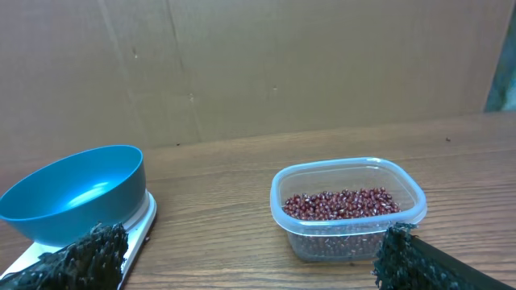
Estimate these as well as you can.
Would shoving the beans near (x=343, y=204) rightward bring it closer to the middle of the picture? no
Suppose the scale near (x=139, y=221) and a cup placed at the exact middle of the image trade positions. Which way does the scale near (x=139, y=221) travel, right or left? right
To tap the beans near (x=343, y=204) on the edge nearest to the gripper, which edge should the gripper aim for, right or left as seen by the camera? left
